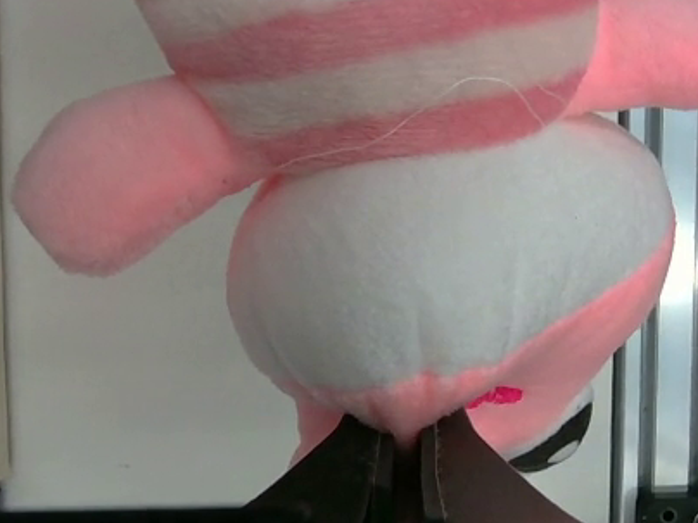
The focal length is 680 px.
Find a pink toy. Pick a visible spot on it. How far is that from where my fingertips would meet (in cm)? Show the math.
Where the fingertips would meet: pixel (408, 393), depth ≈ 14.9 cm
Pink toy: pixel (398, 59), depth ≈ 10.2 cm
Forward = object depth - fingertip depth = 10.2 - 14.9 = -4.7 cm
Right of the fingertips ≈ -0.2 cm
Down from the fingertips ≈ -5.7 cm
Straight-line distance = √(forward² + right² + down²) = √((-4.7)² + (-0.2)² + (-5.7)²) = 7.4 cm
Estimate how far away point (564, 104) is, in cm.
11.9
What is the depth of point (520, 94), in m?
0.11
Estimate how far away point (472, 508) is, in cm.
7.7
